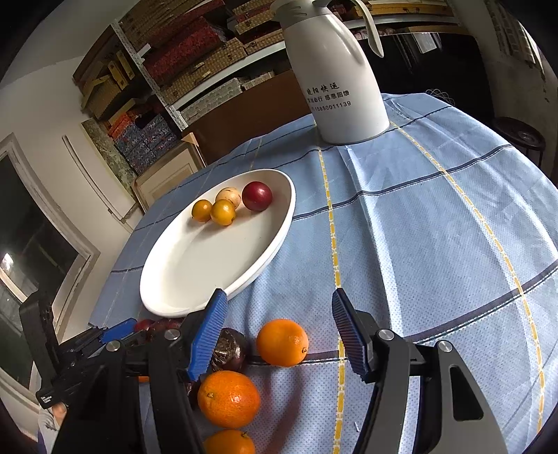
Of the cloth at <444, 222> and the white thermos jug, which lies nearer to the camera? Answer: cloth
What distance is the red fruit at <256, 192> from the camera at in cm? Answer: 27
Would you mind estimating how wide the red fruit at <256, 192> is in cm? Answer: 4
i need the depth for the dark fruit at <231, 347>
(Unit: cm) Answer: 15
What's the camera depth reading for the orange fruit at <281, 342> in cm? Answer: 13
